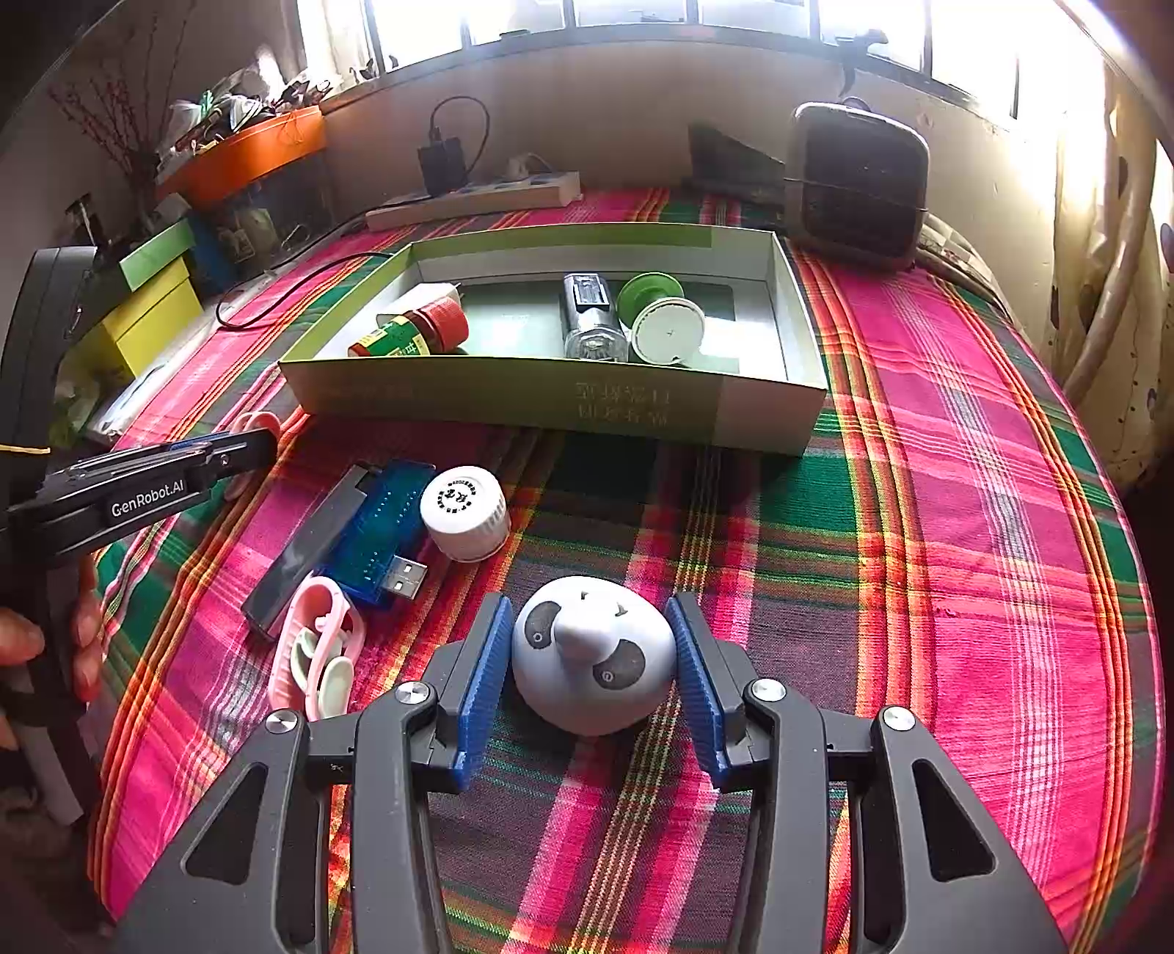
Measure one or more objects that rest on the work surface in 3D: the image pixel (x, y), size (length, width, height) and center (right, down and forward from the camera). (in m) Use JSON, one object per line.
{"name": "white bottle cap", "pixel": [464, 511], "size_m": [0.026, 0.026, 0.019], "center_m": [-0.038, 0.014, 0.143]}

